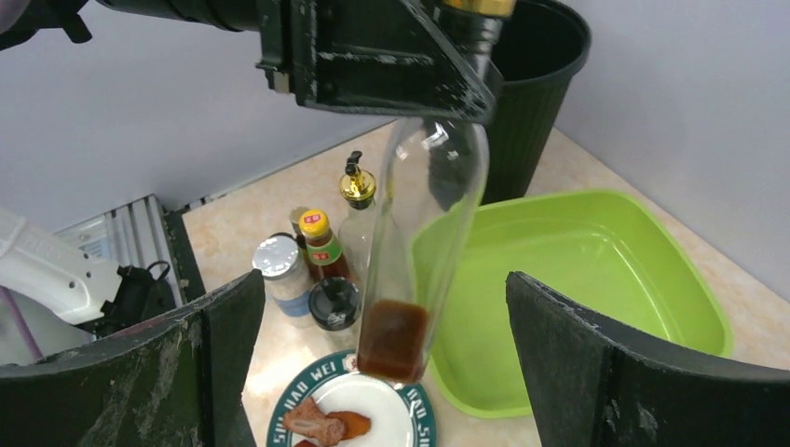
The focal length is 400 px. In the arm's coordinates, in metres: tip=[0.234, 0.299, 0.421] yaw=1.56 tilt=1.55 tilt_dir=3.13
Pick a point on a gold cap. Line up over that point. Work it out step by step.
Gold cap: pixel (358, 182)
Where the gripper would land: below the picture
Error right in the picture ≈ -0.037 m
Error up in the picture ≈ 0.196 m
Picture right, in the arm's axes = (cos(yaw), sin(yaw)) = (cos(1.56), sin(1.56)) = (0.011, 1.000)
Picture up, in the arm's axes = (-sin(yaw), cos(yaw)) = (-1.000, 0.011)
Move = error right * picture right + error up * picture up = -0.037 * (0.011, 1.000) + 0.196 * (-1.000, 0.011) = (-0.196, -0.035) m
New position = tip + move = (0.234, 0.299) + (-0.196, -0.035) = (0.038, 0.264) m
Distance to move = sqrt((-0.196)^2 + (-0.035)^2) = 0.199 m
Lined up before moving (within 0.02 m)? 0.199 >= 0.02, so no
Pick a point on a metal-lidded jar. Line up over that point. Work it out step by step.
Metal-lidded jar: pixel (278, 260)
Where the gripper would land: below the picture
Error right in the picture ≈ -0.145 m
Error up in the picture ≈ 0.190 m
Picture right, in the arm's axes = (cos(yaw), sin(yaw)) = (cos(1.56), sin(1.56)) = (0.011, 1.000)
Picture up, in the arm's axes = (-sin(yaw), cos(yaw)) = (-1.000, 0.011)
Move = error right * picture right + error up * picture up = -0.145 * (0.011, 1.000) + 0.190 * (-1.000, 0.011) = (-0.192, -0.143) m
New position = tip + move = (0.234, 0.299) + (-0.192, -0.143) = (0.042, 0.156) m
Distance to move = sqrt((-0.192)^2 + (-0.143)^2) = 0.239 m
Lined up before moving (within 0.02 m)? 0.239 >= 0.02, so no
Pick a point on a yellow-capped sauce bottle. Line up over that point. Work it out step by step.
Yellow-capped sauce bottle: pixel (324, 250)
Where the gripper would land: below the picture
Error right in the picture ≈ -0.090 m
Error up in the picture ≈ 0.200 m
Picture right, in the arm's axes = (cos(yaw), sin(yaw)) = (cos(1.56), sin(1.56)) = (0.011, 1.000)
Picture up, in the arm's axes = (-sin(yaw), cos(yaw)) = (-1.000, 0.011)
Move = error right * picture right + error up * picture up = -0.090 * (0.011, 1.000) + 0.200 * (-1.000, 0.011) = (-0.201, -0.088) m
New position = tip + move = (0.234, 0.299) + (-0.201, -0.088) = (0.033, 0.211) m
Distance to move = sqrt((-0.201)^2 + (-0.088)^2) = 0.219 m
Lined up before moving (within 0.02 m)? 0.219 >= 0.02, so no
